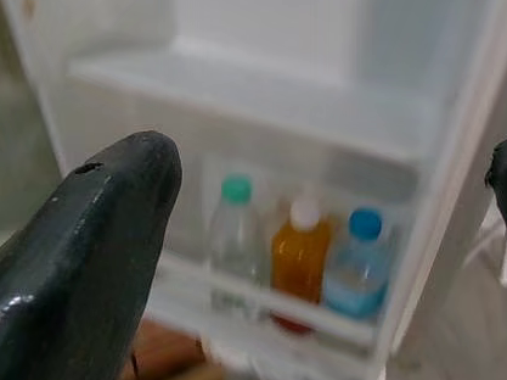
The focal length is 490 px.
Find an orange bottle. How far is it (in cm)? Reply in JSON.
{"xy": [300, 242], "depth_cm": 48.8}
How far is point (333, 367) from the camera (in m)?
0.528
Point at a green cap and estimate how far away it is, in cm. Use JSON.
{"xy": [235, 188], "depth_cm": 47.7}
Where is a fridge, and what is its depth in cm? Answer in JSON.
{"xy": [336, 16], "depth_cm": 37.7}
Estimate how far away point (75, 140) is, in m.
0.480
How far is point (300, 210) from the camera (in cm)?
48.1
